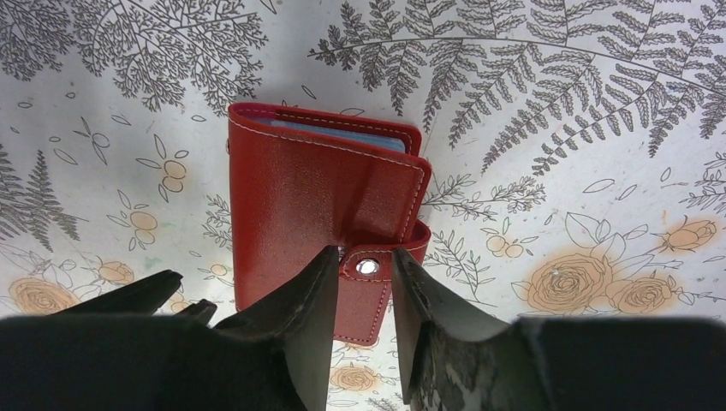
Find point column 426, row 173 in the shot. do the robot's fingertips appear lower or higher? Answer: lower
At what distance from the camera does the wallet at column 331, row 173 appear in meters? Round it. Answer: 0.14
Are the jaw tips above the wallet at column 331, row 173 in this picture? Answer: no
